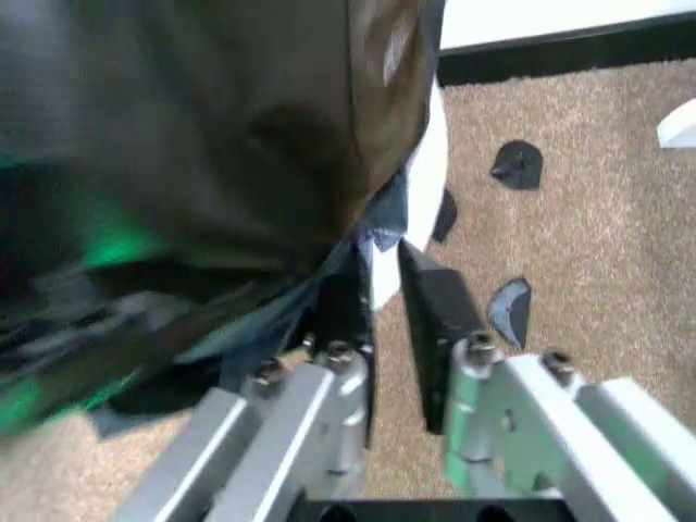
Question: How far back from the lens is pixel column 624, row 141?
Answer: approx. 461 mm

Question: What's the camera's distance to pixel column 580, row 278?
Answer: approx. 419 mm

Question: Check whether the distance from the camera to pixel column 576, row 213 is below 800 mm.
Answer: yes

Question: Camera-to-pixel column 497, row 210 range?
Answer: approx. 473 mm

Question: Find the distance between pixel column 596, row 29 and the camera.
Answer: approx. 470 mm

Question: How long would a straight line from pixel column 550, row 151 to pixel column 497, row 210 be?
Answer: approx. 100 mm

